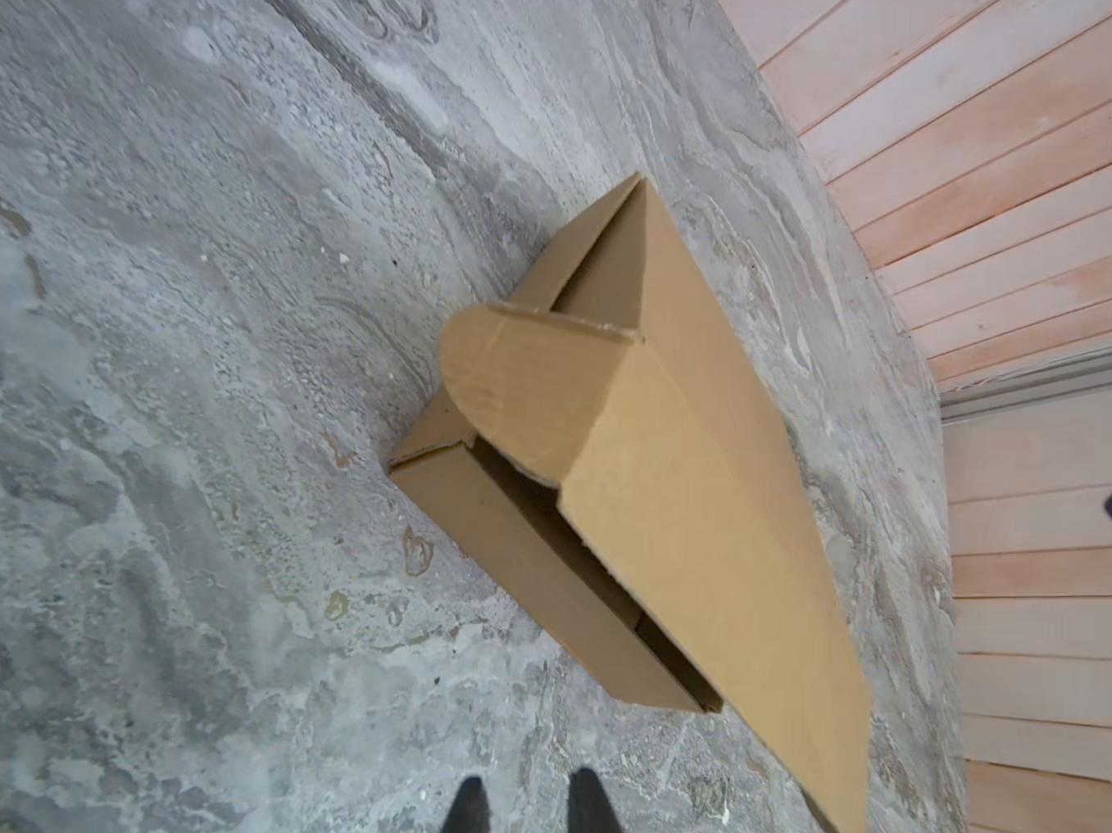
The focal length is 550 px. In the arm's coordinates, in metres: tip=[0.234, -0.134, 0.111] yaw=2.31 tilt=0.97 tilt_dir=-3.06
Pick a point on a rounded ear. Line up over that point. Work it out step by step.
Rounded ear: pixel (530, 365)
Spot straight below the gripper: (315, 725)
Offset right in the picture ~ 0.003 m
Offset up in the picture ~ 0.078 m
Picture right, in the arm's axes = (cos(yaw), sin(yaw)) = (cos(2.31), sin(2.31)) = (-0.674, 0.739)
Picture up, in the arm's axes = (-sin(yaw), cos(yaw)) = (-0.739, -0.674)
Move = offset right * picture right + offset up * picture up = 0.003 * (-0.674, 0.739) + 0.078 * (-0.739, -0.674) = (-0.060, -0.050) m
Goal = tip + move = (0.234, -0.134) + (-0.060, -0.050) = (0.174, -0.184) m
Length of the move = sqrt((-0.060)**2 + (-0.050)**2) = 0.078 m
Lined up before the move (within 0.02 m)? 0.078 >= 0.02, so no
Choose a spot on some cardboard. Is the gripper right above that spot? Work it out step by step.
Cardboard: pixel (596, 454)
Spot straight below the gripper: (315, 725)
Offset right in the picture ~ 0.009 m
Offset up in the picture ~ 0.057 m
Picture right, in the arm's axes = (cos(yaw), sin(yaw)) = (cos(2.31), sin(2.31)) = (-0.674, 0.739)
Picture up, in the arm's axes = (-sin(yaw), cos(yaw)) = (-0.739, -0.674)
Move = offset right * picture right + offset up * picture up = 0.009 * (-0.674, 0.739) + 0.057 * (-0.739, -0.674) = (-0.048, -0.032) m
Goal = tip + move = (0.234, -0.134) + (-0.048, -0.032) = (0.186, -0.166) m
Length of the move = sqrt((-0.048)**2 + (-0.032)**2) = 0.058 m
Lined up (within 0.02 m)? 0.058 >= 0.02, so no
